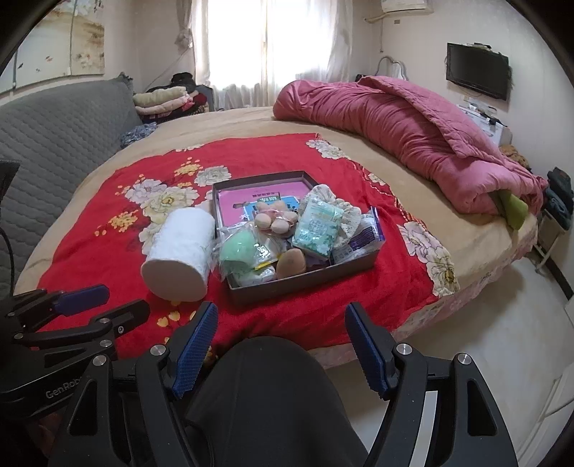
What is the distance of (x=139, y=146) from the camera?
0.967 meters

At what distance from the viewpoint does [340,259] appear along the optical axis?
313 millimetres

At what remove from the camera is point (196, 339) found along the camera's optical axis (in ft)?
0.287

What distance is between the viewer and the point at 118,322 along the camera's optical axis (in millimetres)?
103

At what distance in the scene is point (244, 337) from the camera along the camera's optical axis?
260 mm

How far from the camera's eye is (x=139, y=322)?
0.409 feet

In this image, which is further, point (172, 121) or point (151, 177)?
point (172, 121)

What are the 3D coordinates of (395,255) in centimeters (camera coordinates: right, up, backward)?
(19.0, -1.7, -33.9)

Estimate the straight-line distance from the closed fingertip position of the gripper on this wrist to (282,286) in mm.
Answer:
150

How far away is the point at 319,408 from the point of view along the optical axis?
162 mm

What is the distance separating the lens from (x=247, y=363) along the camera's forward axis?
20.0 centimetres

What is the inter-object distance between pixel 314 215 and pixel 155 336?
0.889 ft

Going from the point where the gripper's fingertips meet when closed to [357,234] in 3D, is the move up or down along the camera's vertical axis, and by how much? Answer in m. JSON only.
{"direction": "up", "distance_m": 0.053}

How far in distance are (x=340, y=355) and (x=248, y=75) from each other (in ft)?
9.882

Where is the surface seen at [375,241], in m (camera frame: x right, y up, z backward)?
(0.131, 0.007, -0.294)

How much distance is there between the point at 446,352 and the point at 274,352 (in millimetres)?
820

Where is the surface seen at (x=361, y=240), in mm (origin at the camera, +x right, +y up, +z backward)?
(116, 8, -316)

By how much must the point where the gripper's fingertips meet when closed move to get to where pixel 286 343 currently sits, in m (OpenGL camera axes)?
(0.003, -0.078, -0.113)

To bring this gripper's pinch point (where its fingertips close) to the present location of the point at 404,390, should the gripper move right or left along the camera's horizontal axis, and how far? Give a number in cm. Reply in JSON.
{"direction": "right", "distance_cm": 3.9}

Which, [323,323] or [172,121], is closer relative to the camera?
[323,323]

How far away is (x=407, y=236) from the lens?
0.389 metres

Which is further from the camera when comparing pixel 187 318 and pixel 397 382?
pixel 187 318

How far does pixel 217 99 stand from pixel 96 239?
2686 millimetres

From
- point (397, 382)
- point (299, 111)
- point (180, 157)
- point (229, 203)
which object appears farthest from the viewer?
point (299, 111)

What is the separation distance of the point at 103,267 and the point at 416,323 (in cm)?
62.7

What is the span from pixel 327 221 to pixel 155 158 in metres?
0.753

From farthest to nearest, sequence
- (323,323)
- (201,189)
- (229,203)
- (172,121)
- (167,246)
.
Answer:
(172,121), (201,189), (229,203), (323,323), (167,246)
